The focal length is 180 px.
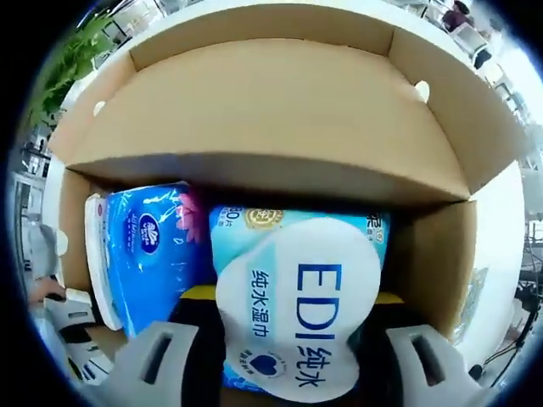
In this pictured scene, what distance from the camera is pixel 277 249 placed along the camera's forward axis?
7.1 cm

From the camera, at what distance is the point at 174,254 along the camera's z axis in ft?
0.28

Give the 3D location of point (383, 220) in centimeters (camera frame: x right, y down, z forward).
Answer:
(5.0, 0.6, 8.0)

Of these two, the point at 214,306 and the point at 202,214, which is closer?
the point at 214,306

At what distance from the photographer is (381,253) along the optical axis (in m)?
0.08

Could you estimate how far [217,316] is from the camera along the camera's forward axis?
0.07 meters

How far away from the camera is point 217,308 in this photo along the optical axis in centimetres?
7.3

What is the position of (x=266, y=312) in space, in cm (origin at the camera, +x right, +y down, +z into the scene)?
(-0.7, 4.5, 6.7)

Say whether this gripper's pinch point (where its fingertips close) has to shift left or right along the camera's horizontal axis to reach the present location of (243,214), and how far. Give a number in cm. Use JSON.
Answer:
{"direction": "left", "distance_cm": 3.1}

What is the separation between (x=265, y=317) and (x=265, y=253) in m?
0.03

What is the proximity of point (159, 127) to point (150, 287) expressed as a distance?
0.10 m

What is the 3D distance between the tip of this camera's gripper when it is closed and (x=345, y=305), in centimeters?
6.6

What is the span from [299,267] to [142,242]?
96 mm

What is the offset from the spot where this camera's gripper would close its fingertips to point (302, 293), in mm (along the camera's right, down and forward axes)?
(-3, -20, -61)

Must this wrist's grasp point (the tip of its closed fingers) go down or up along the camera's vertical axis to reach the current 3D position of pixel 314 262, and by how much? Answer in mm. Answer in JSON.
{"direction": "up", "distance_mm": 33}

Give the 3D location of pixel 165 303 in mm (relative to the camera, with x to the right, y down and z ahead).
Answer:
(-74, 61, 82)

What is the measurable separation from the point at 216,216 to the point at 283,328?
2.50 inches

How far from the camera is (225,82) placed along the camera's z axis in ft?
0.26

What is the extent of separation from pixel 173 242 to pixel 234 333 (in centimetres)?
5.9

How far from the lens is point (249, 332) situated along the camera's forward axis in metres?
0.07

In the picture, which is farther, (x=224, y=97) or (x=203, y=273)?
(x=203, y=273)

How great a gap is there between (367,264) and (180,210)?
9.8cm

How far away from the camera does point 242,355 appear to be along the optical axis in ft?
0.22

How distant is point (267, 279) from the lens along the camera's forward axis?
0.229 ft
